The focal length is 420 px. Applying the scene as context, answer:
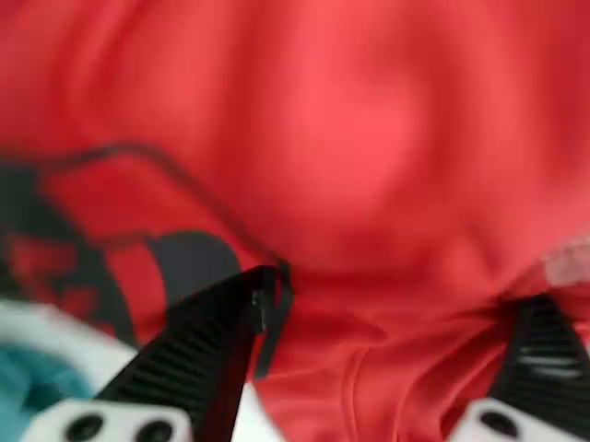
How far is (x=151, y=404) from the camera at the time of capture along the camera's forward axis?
0.263ft

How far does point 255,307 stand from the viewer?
4.59 inches

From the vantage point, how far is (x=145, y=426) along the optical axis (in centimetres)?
7.2

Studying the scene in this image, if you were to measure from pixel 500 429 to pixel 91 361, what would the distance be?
0.159 m

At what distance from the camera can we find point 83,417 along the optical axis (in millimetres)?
73

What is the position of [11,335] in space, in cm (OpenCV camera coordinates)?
(-11.5, 4.7, 17.0)

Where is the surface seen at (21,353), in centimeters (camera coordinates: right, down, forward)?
(-11.3, 5.5, 17.3)

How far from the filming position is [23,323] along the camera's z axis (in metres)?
0.167

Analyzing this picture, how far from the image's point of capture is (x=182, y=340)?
96mm

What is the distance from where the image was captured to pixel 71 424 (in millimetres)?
71

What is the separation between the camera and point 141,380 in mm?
85

